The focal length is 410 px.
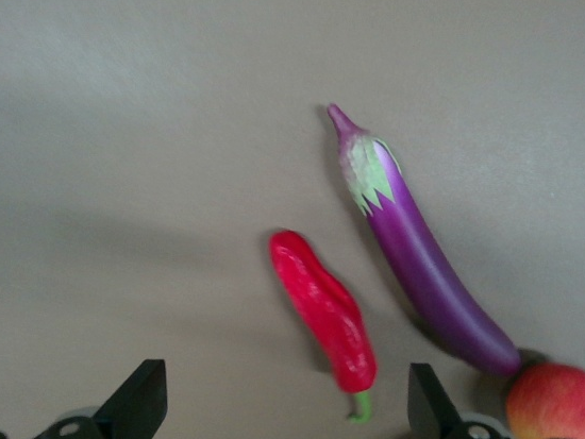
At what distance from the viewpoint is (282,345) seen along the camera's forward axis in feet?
1.080

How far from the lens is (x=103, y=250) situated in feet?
1.024

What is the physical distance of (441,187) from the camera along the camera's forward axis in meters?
0.307

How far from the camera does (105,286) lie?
31.7 centimetres

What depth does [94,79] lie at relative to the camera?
11.43 inches

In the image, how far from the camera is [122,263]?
31.4 cm

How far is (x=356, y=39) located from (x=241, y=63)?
0.082 meters

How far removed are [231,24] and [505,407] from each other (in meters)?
0.364

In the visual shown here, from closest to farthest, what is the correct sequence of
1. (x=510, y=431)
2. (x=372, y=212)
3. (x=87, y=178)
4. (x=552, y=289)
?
(x=372, y=212)
(x=87, y=178)
(x=552, y=289)
(x=510, y=431)

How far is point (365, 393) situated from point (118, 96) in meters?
0.288

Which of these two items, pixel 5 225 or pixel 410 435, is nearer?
pixel 5 225

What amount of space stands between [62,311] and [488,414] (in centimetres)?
36.2

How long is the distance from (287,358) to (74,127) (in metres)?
0.233

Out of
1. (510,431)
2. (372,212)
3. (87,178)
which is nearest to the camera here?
(372,212)

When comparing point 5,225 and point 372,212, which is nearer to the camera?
point 372,212

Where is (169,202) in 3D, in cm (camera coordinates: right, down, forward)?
(-8.9, -1.2, 30.6)

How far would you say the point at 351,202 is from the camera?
1.015 feet

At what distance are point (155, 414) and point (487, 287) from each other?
0.896ft

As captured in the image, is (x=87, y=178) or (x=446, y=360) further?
(x=446, y=360)

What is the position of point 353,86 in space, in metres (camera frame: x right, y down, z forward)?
(0.044, -0.094, 0.293)

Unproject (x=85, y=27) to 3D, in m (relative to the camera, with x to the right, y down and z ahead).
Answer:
(-0.138, -0.129, 0.284)

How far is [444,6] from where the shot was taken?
284mm

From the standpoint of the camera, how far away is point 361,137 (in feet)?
0.894
